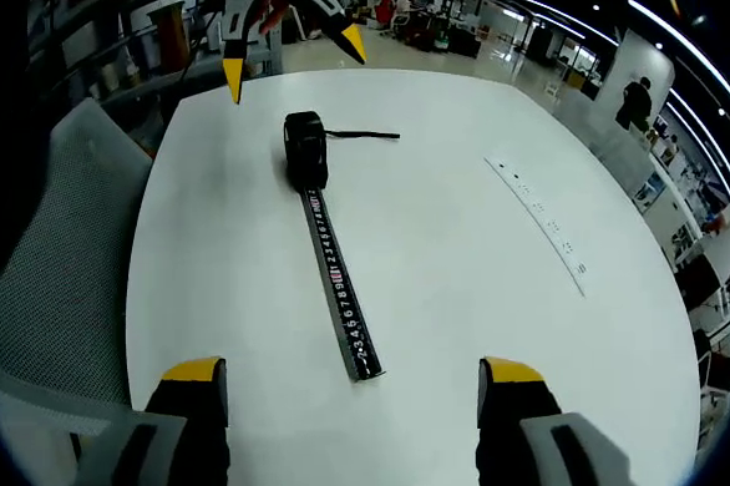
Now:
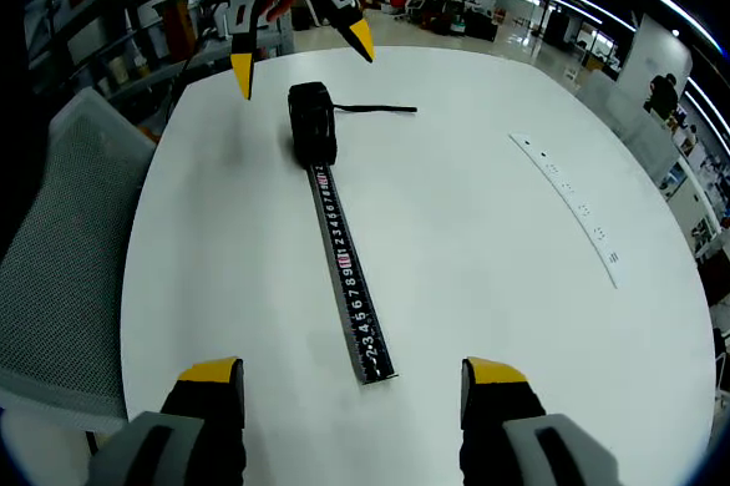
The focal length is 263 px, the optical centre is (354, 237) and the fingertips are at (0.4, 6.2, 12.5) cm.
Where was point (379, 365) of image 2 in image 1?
[369, 365]
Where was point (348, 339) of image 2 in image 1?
[341, 343]
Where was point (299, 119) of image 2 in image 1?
[295, 146]
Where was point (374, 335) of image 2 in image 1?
[363, 340]
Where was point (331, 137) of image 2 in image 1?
[323, 164]
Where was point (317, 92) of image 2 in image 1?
[311, 122]
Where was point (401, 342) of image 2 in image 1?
[387, 345]
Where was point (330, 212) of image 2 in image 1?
[323, 233]
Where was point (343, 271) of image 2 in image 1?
[335, 285]
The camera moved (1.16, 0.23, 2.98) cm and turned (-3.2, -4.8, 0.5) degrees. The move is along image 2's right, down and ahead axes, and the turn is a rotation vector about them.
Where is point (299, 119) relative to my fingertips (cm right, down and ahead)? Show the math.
Match in image 1: (295, 146)
Lens distortion: small
With the camera's turn undone = (295, 146) rotated by (3.2, 4.8, -0.5) degrees = (316, 131)
Parallax in x = 316 - 299 = 17 px
Pixels from centre = 316 - 354 = -38 px
Depth = (focal length * move right - pixels from centre * move ahead) / parallax = (263 * 1.16 - (-38) * 2.98) / 17 = (305.08 - (-113.24)) / 17 = 418.32 / 17 = 24.6 cm
Right of the camera: about -5.6 cm
Down from the camera: about -12.1 cm
From the fingertips = (right, down, depth) - fingertips = (-5.6, -12.1, 24.6) - (0.4, 6.2, 12.5) = (-6.0, -18.3, 12.1) cm
Between the fingers? no
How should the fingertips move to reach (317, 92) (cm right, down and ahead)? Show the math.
Match in image 1: (311, 122)
Lens distortion: too large to triangulate
Depth: about 24.4 cm
Right of the camera: about -3.9 cm
Down from the camera: about -15.2 cm
From the fingertips = (right, down, depth) - fingertips = (-3.9, -15.2, 24.4) - (0.4, 6.2, 12.5) = (-4.3, -21.4, 11.9) cm
Between the fingers? no
